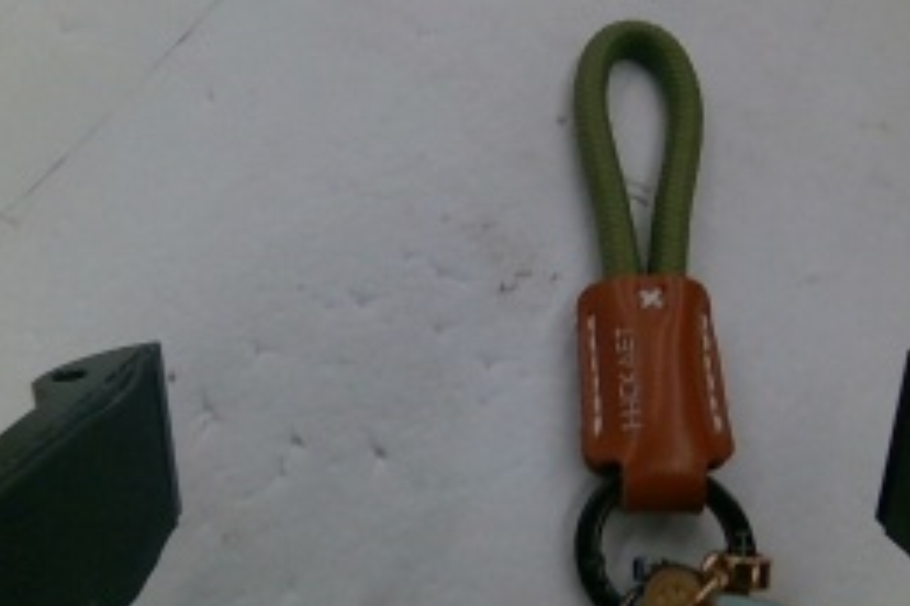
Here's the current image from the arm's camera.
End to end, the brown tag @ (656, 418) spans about 39 mm.
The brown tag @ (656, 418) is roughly 23 mm across.
